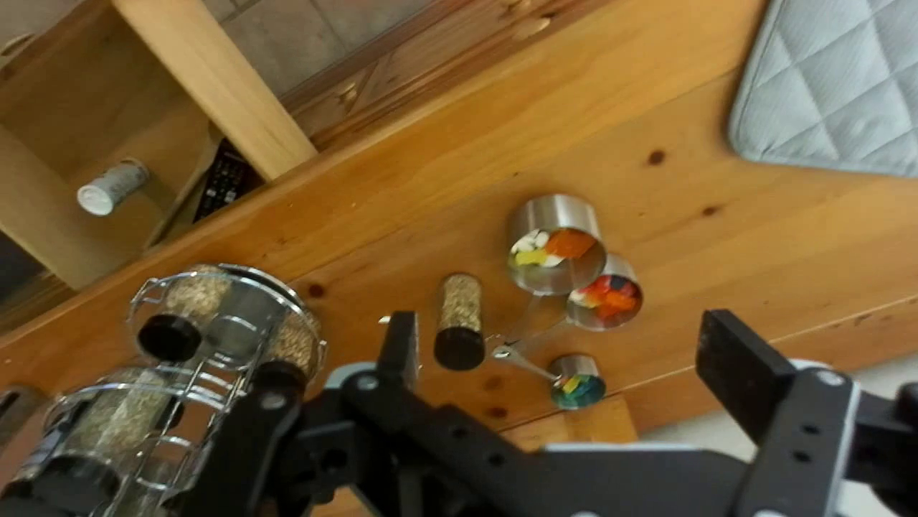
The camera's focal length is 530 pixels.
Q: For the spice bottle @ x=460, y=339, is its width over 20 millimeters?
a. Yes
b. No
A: a.
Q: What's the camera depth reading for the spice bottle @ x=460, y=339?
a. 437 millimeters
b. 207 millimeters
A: a.
